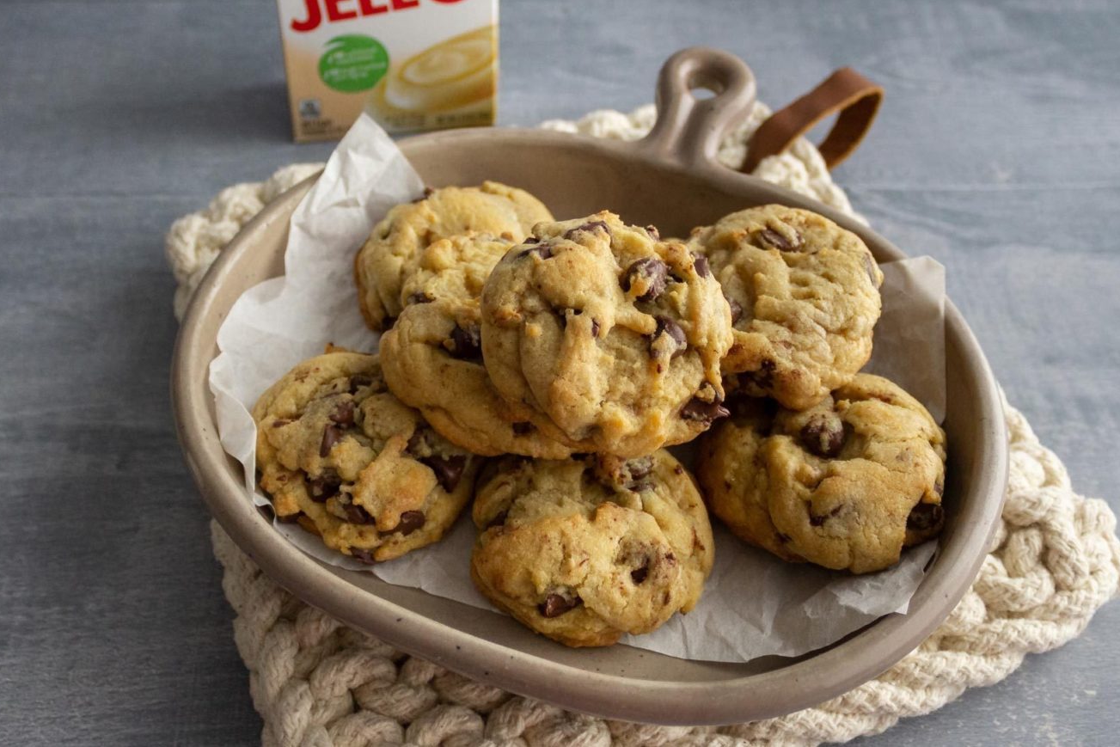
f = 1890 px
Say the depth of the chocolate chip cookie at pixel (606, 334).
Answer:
It's 504mm away.
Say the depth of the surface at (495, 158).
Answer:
It's 628mm away.
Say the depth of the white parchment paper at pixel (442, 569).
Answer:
It's 540mm away.
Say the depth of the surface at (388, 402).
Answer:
It's 545mm away.
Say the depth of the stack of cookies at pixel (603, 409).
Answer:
It's 497mm away.
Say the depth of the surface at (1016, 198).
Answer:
It's 747mm away.
